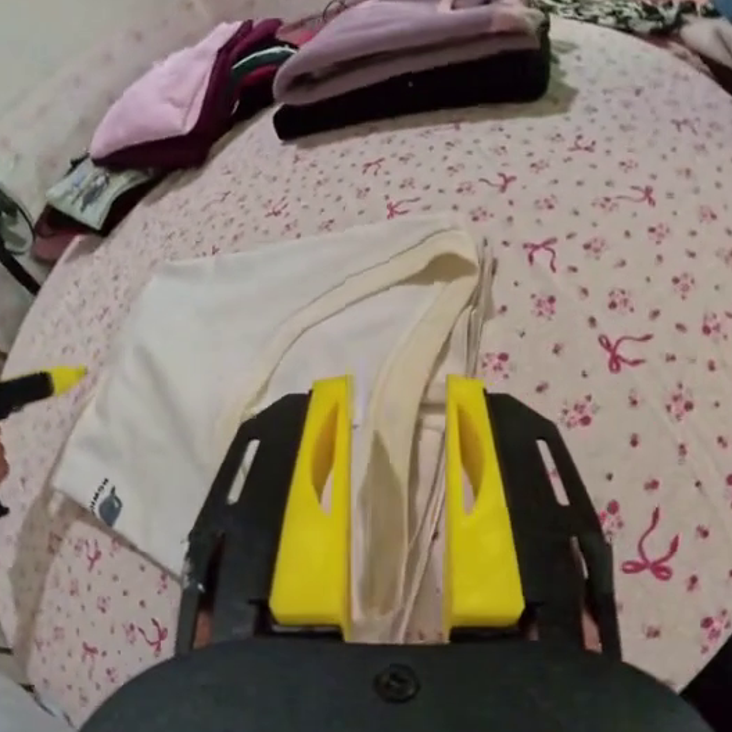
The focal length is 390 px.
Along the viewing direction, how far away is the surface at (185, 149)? 0.675 m
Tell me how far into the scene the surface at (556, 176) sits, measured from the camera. 0.317 m
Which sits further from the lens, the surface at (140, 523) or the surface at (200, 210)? The surface at (200, 210)
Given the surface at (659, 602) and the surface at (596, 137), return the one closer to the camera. The surface at (659, 602)
